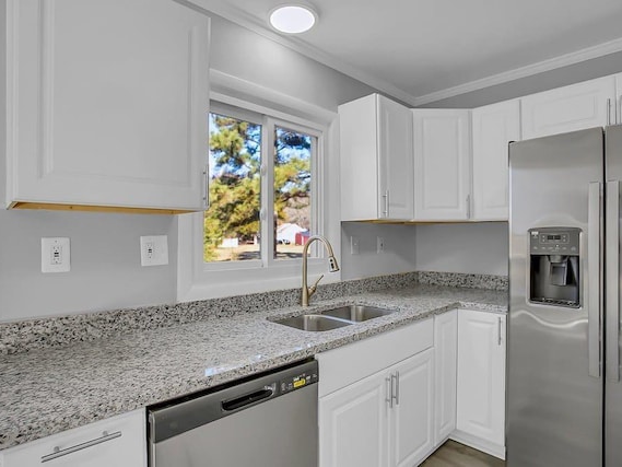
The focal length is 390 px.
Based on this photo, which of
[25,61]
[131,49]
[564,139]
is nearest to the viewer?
[25,61]

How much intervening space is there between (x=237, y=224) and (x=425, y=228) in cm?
177

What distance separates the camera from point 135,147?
125cm

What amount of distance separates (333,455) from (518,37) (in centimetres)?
242

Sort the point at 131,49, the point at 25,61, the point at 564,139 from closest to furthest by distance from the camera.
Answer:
the point at 25,61
the point at 131,49
the point at 564,139

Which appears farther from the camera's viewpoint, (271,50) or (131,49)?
(271,50)

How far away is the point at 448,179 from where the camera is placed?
2624 mm

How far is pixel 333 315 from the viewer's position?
2216 millimetres

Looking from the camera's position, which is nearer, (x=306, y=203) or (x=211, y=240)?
(x=211, y=240)

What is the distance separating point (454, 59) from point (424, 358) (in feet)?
6.24

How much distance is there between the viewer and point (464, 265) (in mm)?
2999

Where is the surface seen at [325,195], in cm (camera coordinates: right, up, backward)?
(9, 25, -251)

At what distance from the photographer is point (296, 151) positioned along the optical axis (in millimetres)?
2414

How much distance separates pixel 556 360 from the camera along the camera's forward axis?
1782 millimetres

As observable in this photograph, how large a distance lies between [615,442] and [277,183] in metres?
2.01

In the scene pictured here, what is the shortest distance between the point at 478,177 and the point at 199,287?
6.23 feet

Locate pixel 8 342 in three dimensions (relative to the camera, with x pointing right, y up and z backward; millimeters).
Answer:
(-996, -360, -1261)

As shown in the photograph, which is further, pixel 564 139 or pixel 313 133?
pixel 313 133

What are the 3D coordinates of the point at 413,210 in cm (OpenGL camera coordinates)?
(70, 16, -264)

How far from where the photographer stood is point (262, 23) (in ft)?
6.68

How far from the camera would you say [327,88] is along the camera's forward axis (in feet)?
8.15

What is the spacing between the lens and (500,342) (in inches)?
83.1

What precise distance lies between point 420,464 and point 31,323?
198 cm
